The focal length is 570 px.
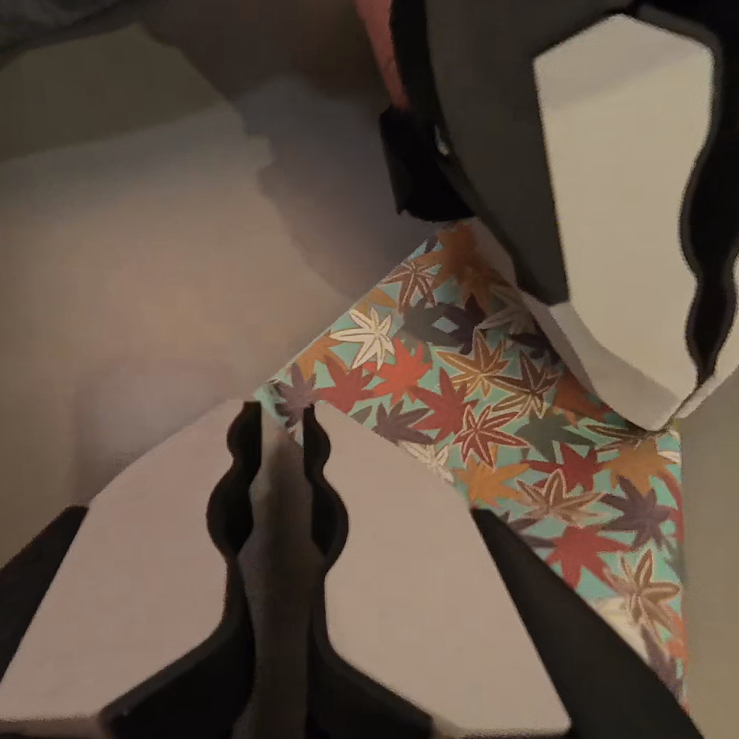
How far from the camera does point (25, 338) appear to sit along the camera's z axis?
0.544ft

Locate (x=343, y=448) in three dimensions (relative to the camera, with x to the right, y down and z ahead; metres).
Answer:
(-0.006, 0.016, 0.108)

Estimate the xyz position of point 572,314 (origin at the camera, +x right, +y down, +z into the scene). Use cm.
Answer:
(3.6, -0.8, 11.6)

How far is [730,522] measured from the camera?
148 mm

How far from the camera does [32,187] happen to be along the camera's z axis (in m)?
0.18

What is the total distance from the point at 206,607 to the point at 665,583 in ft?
0.32

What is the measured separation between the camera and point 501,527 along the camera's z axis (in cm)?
9.1

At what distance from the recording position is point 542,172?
0.10 metres

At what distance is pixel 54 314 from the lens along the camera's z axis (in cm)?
16.8

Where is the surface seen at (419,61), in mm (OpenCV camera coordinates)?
(6, -43, 93)

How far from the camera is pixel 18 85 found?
19.5 cm

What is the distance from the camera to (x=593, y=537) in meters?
0.13

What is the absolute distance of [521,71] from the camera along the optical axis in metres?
0.09
